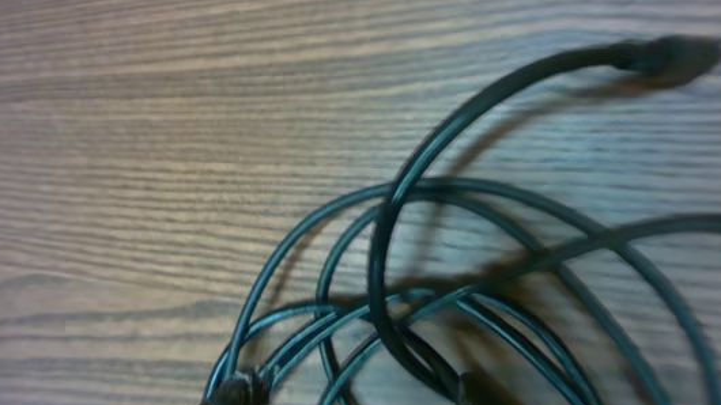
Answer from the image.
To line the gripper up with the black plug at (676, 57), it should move 9.3cm right and 6.4cm up.
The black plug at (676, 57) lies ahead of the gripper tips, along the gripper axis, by 7.0cm.
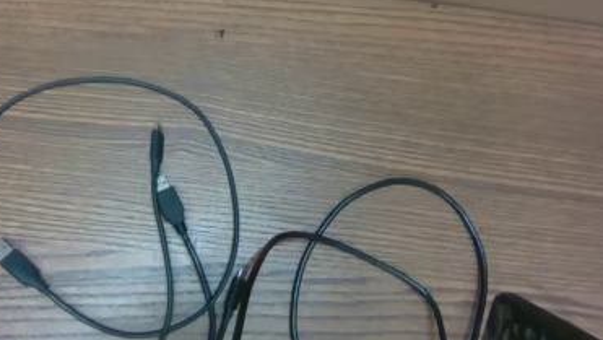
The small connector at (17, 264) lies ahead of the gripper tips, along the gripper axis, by 22.9cm.
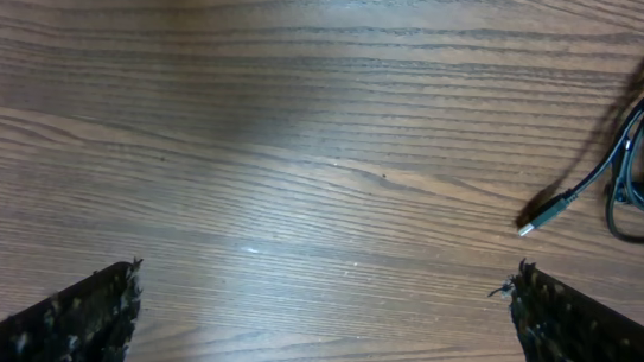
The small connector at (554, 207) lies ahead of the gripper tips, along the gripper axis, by 16.8cm.
